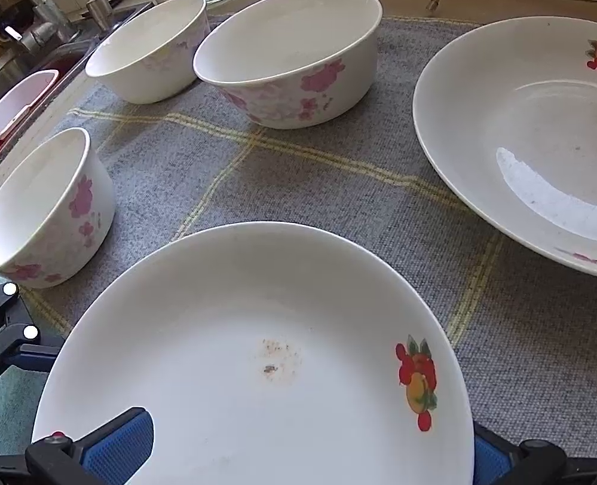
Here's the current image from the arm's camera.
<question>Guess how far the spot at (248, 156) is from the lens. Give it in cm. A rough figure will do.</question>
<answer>26cm.</answer>
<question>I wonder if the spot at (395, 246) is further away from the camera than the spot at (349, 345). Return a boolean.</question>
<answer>True</answer>
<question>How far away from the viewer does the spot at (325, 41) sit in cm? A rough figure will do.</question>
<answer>27cm.</answer>
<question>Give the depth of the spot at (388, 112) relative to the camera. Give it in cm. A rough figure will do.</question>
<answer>24cm.</answer>
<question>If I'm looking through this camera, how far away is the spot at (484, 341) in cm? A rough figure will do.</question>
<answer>16cm.</answer>
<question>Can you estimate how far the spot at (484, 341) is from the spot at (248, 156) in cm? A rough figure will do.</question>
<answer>17cm.</answer>
